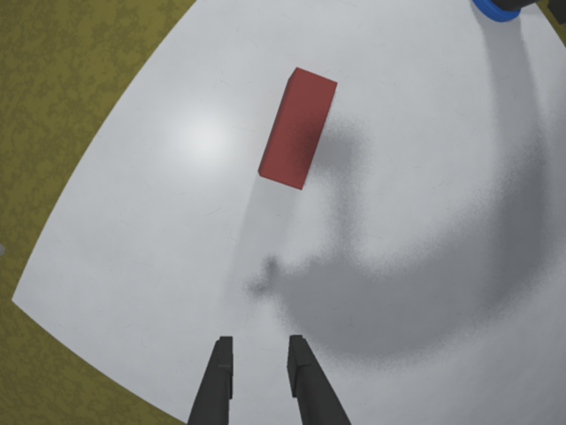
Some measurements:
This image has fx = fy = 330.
Before approaching the block, how far must I move horizontally and vertically to be lined up? [mm] No need to be exact. Say it as you would aloud.
Answer:
right thirty-six millimetres; up one hundred four millimetres
Which ways, and how much each, should the gripper shift so its fingertips land on the spot at <241, 178>? [mm] No need to be exact. Say it as you would aloud.
Answer:
left eight millimetres; up fifty-seven millimetres; forward one hundred eighty-eight millimetres
Q: how far are the fingertips from the spot at <466, 81>? [mm] No need to be exact. Say it as you would aloud.
Answer:
three hundred fifty-five millimetres
Please report the left/right offset of the spot at <452, 226> from the gripper. [mm] No need to be exact. Say it as you would aloud.
Answer:
right two hundred thirty-four millimetres
depth from camera for the block
[mm] No need to be exact. Say it as you would aloud.
Answer:
two hundred fifty-one millimetres
